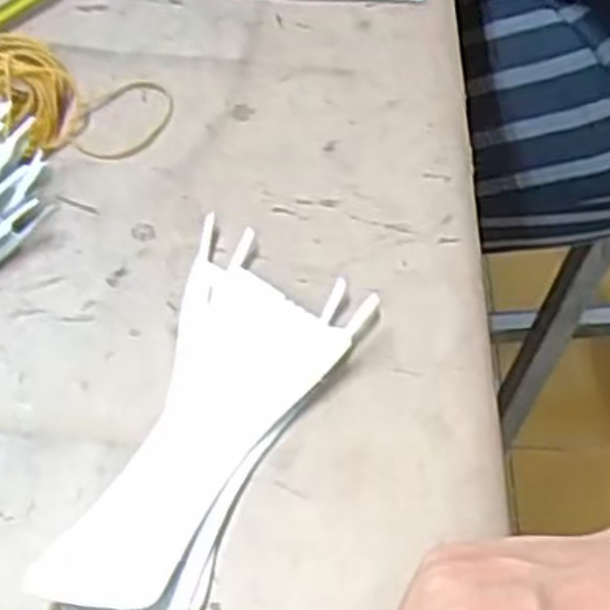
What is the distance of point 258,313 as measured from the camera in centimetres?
39.8

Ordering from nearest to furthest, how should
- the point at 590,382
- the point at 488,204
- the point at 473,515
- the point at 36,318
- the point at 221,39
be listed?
the point at 473,515, the point at 36,318, the point at 221,39, the point at 488,204, the point at 590,382

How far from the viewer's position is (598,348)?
4.103ft

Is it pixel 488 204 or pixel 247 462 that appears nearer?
pixel 247 462

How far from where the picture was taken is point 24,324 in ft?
1.290

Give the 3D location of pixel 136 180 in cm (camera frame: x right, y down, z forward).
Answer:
(-7.5, -5.5, 44.7)

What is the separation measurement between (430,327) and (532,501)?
966 mm

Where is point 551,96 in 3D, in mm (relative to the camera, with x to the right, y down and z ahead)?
(167, -141, 697)

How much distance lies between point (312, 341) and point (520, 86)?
0.380m

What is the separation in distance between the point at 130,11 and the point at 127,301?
0.181 metres

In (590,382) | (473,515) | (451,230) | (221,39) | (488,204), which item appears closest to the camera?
(473,515)

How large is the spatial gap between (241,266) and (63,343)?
7.9 cm

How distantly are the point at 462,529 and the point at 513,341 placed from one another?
0.898 meters

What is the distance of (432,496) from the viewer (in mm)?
360

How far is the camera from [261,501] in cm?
35.3

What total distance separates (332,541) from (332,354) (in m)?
0.075

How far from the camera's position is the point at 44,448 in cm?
35.6

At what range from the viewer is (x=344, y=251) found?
1.411 feet

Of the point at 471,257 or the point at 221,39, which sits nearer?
the point at 471,257

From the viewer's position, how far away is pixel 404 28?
1.696 feet

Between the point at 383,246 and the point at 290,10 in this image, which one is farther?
the point at 290,10

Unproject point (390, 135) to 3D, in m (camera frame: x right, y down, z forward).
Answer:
(0.040, -0.079, 0.475)

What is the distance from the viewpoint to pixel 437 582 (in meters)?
0.271
